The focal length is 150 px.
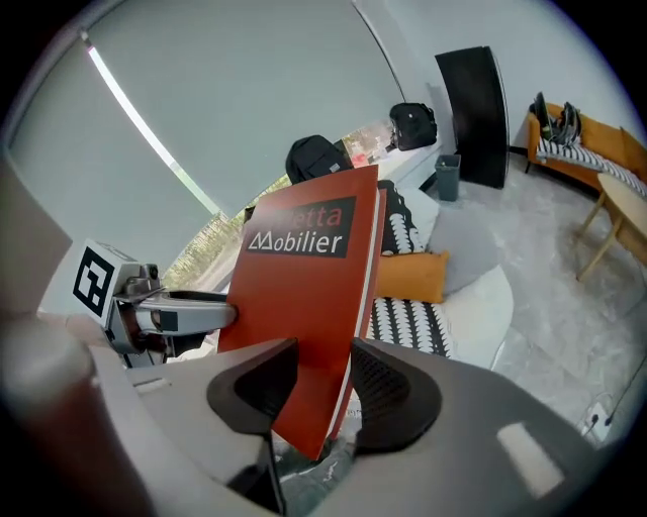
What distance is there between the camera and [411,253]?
463 mm

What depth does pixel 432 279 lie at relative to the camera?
0.42 metres

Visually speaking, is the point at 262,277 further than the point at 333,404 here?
Yes

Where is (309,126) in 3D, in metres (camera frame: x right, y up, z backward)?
(-0.083, 0.786, -0.710)

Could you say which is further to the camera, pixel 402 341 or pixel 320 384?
pixel 402 341

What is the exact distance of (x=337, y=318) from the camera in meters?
0.10

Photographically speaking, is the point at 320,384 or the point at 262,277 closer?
the point at 320,384

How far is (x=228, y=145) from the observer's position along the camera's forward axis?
57.1 cm

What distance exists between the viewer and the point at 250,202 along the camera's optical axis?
76.1 cm

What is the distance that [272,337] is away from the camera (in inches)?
4.72

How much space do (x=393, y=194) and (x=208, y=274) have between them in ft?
3.98

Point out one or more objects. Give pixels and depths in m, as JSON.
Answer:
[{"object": "book", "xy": [304, 284], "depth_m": 0.118}]

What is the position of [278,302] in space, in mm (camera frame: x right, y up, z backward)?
(-38, -33, -124)

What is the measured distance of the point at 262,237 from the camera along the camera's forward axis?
14.8 cm

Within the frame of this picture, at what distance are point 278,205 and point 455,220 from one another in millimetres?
579

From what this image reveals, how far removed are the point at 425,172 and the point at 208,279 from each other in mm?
1914

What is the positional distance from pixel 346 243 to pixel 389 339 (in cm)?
48.4

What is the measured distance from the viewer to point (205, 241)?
849 mm
